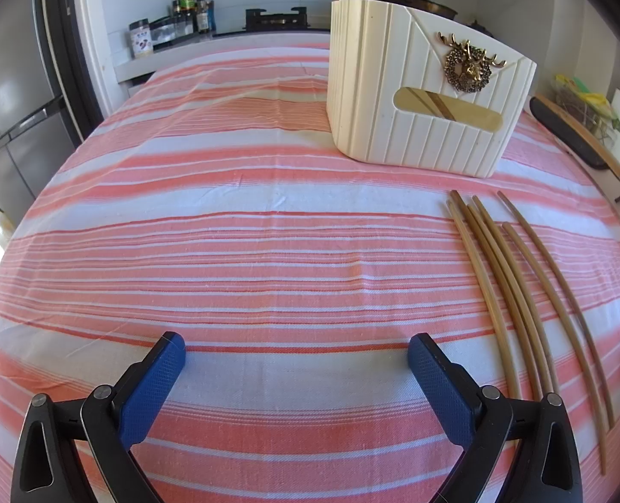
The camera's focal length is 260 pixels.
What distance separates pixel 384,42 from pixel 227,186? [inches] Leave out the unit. 5.5
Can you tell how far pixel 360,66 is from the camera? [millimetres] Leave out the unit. 139
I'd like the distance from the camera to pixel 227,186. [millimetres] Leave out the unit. 167
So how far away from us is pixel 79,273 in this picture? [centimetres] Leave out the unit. 12.1
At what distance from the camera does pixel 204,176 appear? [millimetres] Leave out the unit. 174
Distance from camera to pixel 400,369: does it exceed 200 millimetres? No.
